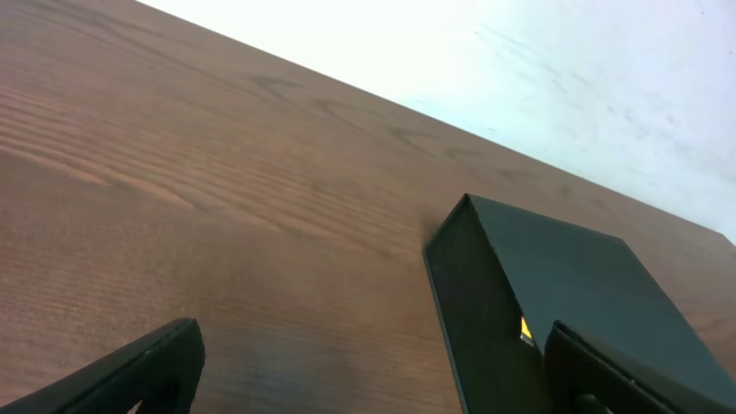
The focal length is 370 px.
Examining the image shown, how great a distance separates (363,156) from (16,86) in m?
0.326

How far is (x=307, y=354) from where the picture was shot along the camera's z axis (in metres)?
0.249

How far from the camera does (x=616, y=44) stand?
60.6 cm

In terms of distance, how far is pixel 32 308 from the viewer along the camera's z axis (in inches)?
7.98

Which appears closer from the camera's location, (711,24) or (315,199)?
(315,199)

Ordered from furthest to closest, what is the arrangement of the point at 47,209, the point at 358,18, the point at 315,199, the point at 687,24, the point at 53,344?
the point at 687,24, the point at 358,18, the point at 315,199, the point at 47,209, the point at 53,344

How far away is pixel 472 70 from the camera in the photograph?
0.613m

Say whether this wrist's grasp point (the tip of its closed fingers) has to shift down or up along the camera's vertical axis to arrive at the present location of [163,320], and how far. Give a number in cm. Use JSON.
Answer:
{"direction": "down", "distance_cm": 3.5}

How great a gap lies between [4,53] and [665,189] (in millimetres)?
1083

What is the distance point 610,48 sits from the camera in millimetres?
610

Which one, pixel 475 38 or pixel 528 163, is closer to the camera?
pixel 475 38

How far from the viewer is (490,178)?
1.843 feet

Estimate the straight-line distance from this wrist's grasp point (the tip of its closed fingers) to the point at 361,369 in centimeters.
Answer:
18.1

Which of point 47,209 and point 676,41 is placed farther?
point 676,41

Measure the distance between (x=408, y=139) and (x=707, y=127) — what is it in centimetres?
62.6

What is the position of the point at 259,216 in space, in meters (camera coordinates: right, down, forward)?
(-0.096, 0.007, 0.319)

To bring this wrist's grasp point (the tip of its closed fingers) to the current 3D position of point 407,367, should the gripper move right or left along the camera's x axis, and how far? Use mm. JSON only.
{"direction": "right", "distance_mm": 28}

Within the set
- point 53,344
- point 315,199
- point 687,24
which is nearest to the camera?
point 53,344

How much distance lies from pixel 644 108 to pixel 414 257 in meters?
0.606

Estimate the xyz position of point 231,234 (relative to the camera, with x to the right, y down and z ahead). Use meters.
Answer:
(-0.110, 0.020, 0.294)

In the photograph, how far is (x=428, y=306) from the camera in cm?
32.6

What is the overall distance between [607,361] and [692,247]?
88.4 centimetres

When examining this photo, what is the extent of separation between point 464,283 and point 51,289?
273mm

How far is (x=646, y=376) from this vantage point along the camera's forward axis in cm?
6.5

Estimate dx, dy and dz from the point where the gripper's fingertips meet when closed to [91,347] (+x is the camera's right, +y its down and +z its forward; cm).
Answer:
(-15.1, 4.2, 10.6)

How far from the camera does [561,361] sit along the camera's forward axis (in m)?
0.087

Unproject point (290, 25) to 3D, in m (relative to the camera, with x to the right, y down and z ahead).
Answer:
(-0.119, -0.269, 0.548)
